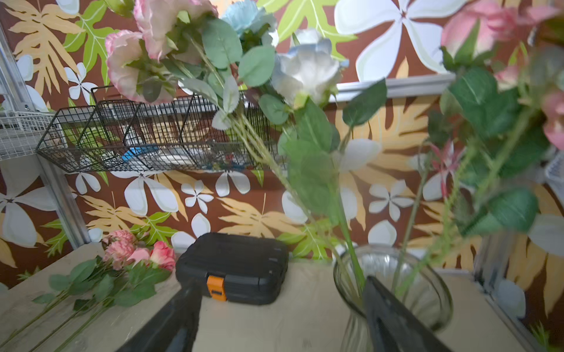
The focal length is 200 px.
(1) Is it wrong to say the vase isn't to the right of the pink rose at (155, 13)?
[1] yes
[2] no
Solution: 1
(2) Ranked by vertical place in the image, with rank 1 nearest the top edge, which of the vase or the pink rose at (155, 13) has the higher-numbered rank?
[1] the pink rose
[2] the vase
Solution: 2
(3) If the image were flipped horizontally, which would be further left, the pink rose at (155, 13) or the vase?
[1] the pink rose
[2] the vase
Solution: 2
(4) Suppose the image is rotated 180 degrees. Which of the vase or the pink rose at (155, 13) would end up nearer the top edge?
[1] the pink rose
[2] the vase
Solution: 2
